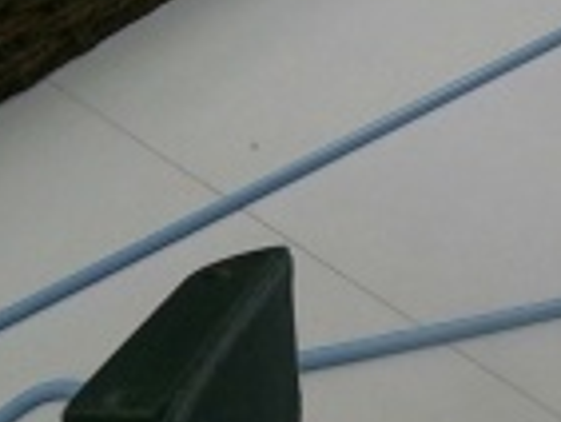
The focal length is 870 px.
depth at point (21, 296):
0.281 m
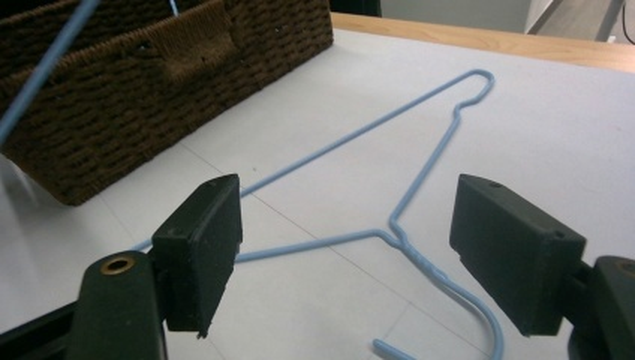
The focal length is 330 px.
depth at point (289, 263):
0.220 m
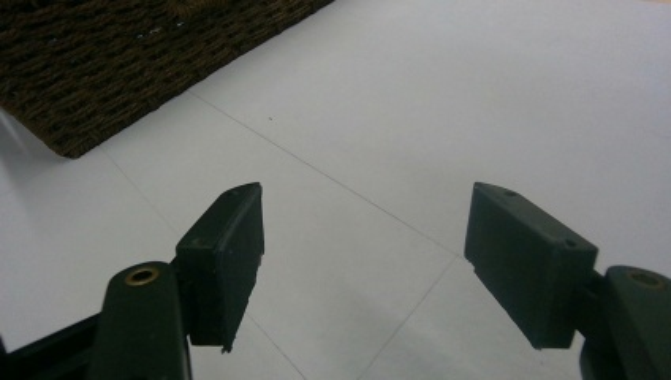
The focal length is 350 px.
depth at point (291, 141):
0.254 m
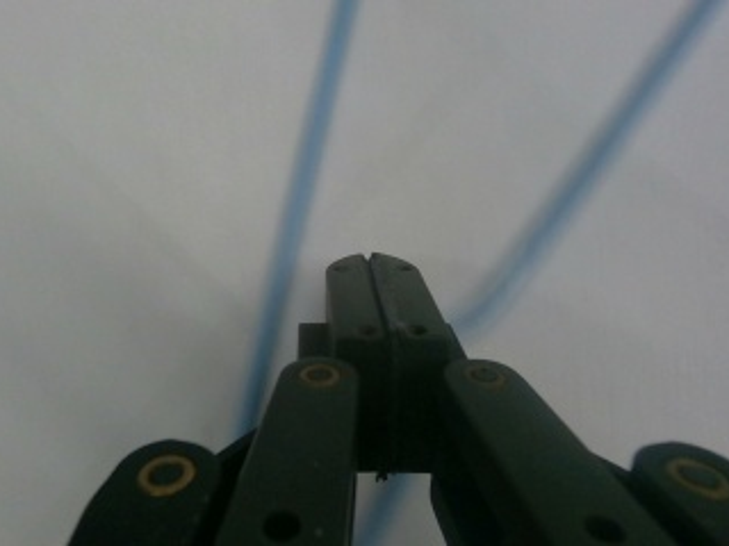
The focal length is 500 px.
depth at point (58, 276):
0.119 m
